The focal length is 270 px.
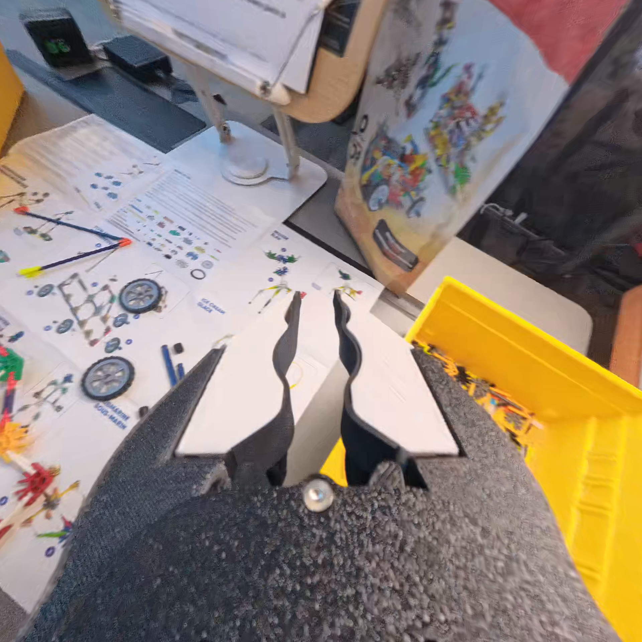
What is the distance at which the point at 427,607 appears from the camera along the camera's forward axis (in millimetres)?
39

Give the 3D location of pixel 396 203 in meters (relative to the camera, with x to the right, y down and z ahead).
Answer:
(0.081, -0.127, 0.290)

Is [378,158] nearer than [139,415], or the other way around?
[139,415]

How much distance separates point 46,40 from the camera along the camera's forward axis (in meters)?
0.46

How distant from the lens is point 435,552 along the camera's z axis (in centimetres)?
4.4

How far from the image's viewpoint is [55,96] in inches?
17.99

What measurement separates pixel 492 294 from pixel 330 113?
0.32 m

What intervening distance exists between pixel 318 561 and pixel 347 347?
6.8 centimetres

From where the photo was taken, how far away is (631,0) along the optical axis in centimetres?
87.4

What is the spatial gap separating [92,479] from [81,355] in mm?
126

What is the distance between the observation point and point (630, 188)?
1.71 meters

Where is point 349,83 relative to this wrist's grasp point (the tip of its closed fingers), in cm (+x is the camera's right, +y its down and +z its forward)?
(2.5, -19.5, 8.5)

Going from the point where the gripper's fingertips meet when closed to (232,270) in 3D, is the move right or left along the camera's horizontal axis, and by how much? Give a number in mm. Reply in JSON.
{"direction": "left", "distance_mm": 115}

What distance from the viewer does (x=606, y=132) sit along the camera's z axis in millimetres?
1803

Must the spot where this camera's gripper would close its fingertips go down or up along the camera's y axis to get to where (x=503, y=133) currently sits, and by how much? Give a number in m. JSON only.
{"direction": "up", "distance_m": 0.112}

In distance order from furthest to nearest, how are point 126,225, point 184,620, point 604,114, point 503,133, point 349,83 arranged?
point 604,114, point 126,225, point 349,83, point 503,133, point 184,620

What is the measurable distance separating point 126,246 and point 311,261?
0.24 meters

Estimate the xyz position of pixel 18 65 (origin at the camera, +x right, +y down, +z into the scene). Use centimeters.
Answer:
(-53.9, -45.7, 48.1)

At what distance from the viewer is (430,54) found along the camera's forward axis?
233 mm

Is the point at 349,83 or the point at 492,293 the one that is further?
the point at 492,293

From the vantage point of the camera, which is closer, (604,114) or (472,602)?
(472,602)

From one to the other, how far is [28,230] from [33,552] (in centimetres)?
35.6

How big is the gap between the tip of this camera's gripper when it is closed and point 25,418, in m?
0.32

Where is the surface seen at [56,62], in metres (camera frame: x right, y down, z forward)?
(-0.476, -0.466, 0.485)

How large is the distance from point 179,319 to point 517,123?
1.144ft

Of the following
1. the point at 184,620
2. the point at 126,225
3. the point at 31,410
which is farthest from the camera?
the point at 126,225

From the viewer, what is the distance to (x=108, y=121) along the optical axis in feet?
1.46
